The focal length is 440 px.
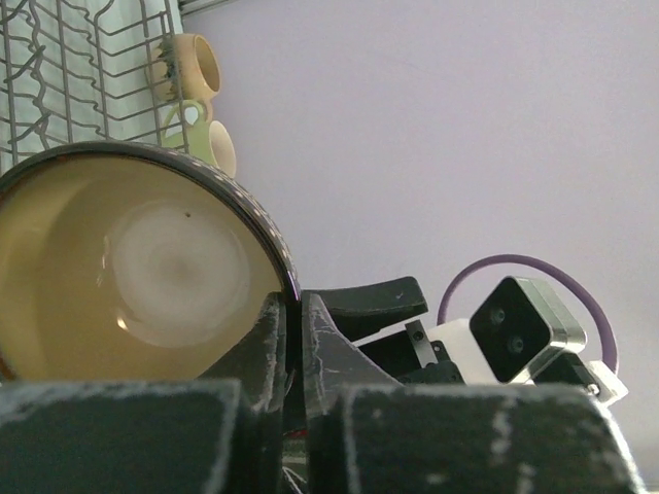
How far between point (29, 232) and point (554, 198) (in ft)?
2.603

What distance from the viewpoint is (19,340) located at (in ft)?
0.486

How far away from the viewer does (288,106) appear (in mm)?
841

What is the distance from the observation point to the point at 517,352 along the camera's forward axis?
0.223 metres

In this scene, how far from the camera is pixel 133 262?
0.160 meters

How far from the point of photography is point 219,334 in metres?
0.163

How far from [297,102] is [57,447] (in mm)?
858

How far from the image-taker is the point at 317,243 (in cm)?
85.1

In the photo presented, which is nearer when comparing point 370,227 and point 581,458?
point 581,458

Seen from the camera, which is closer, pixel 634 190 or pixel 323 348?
pixel 323 348

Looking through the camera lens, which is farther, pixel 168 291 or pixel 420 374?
pixel 420 374

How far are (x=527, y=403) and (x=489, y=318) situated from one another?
22.1 cm

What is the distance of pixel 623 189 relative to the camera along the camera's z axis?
0.749m

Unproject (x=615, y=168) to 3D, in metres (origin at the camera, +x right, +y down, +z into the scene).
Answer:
(0.467, -0.129, 0.749)

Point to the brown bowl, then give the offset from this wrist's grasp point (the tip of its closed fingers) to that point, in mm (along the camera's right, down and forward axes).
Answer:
(122, 278), offset (-67, -6, 12)

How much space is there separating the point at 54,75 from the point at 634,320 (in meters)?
0.911

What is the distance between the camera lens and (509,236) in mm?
788

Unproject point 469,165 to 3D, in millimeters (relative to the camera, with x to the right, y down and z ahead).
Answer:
(243, -144, 791)
